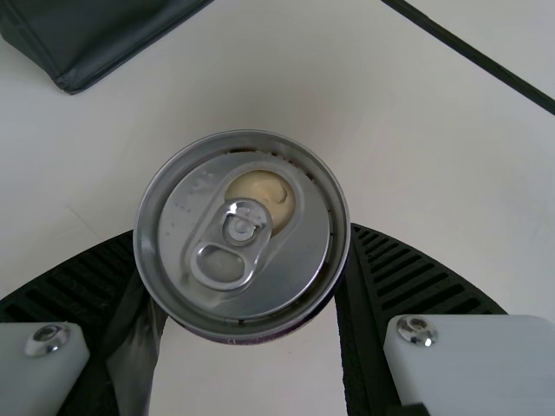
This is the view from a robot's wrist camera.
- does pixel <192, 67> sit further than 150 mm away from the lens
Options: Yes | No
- Yes
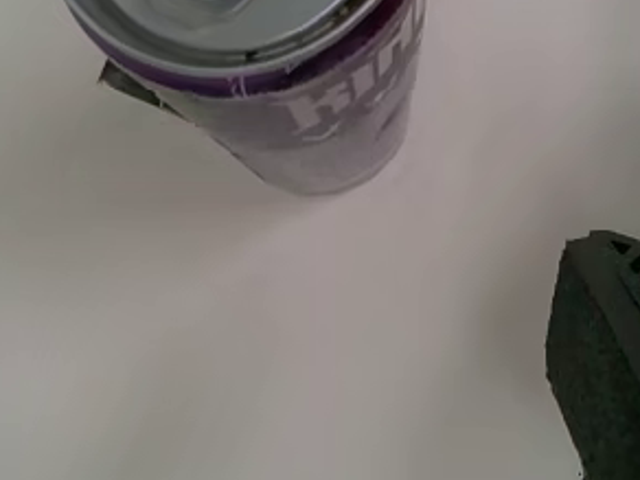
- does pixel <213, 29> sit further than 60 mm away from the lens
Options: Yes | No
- Yes
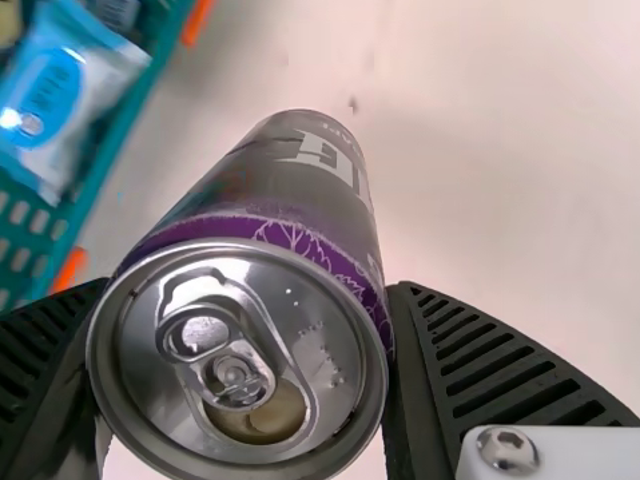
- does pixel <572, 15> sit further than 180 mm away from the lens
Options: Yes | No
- Yes
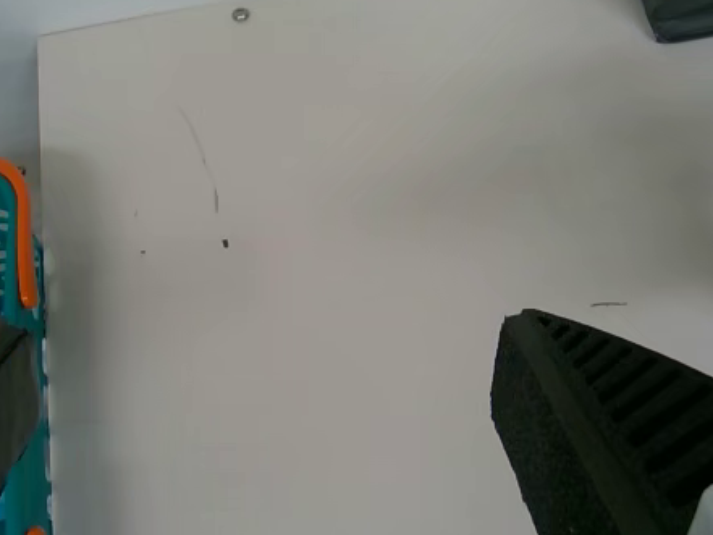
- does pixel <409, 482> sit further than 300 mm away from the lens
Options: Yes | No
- Yes
